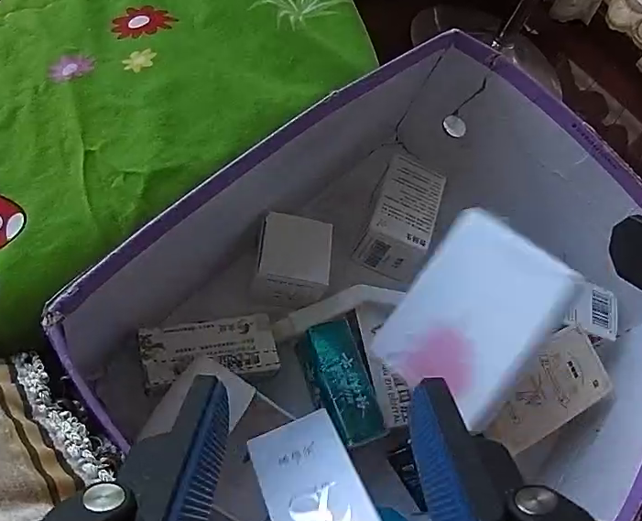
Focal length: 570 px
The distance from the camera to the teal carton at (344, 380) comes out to 30.3 cm.
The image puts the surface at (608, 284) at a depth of 37.0 cm.
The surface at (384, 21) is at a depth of 129.9 cm.
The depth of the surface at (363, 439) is 29.5 cm.
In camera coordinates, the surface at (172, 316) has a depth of 30.7 cm.
